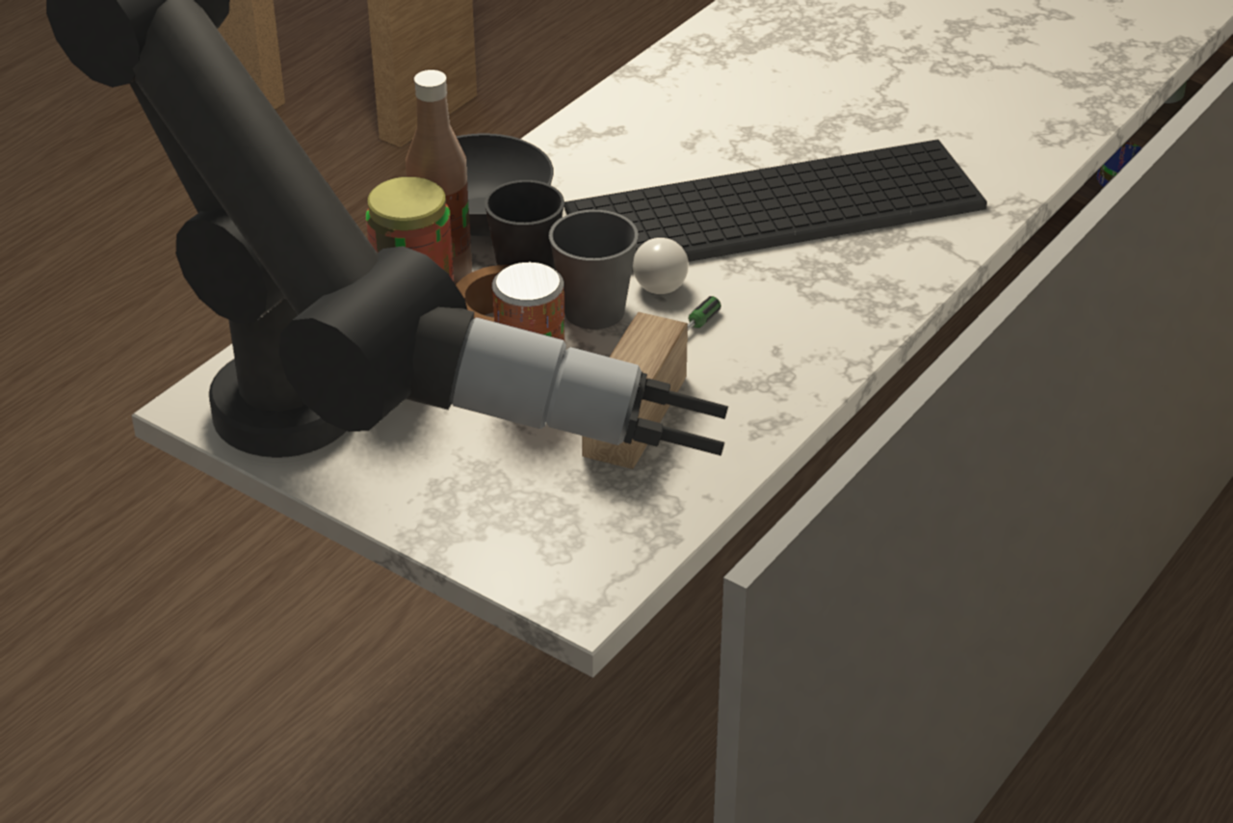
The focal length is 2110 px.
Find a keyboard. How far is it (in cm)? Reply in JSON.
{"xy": [797, 200], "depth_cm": 225.0}
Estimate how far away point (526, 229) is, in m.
2.079
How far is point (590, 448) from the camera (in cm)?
193.8
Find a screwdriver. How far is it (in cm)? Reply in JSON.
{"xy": [704, 312], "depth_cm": 209.3}
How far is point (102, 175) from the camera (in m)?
3.446
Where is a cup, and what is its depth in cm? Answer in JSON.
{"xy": [594, 265], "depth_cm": 203.6}
